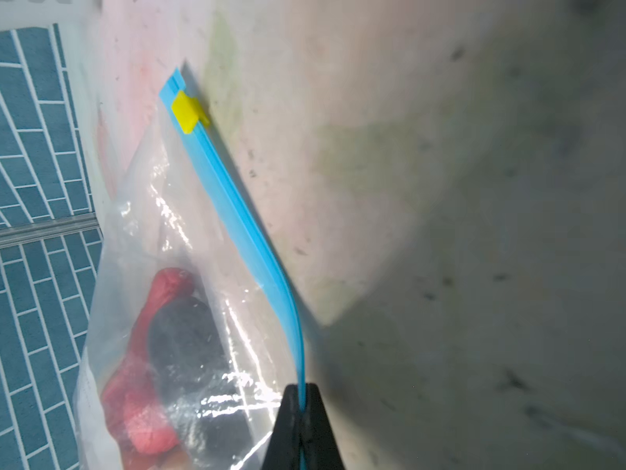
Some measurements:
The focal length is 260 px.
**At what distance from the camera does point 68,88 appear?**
17.5 in

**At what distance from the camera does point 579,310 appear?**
1.7 in

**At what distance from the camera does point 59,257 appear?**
26.1 in

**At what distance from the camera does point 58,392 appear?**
21.9 in

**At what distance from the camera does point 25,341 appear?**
22.1 in

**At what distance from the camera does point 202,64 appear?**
4.0 in

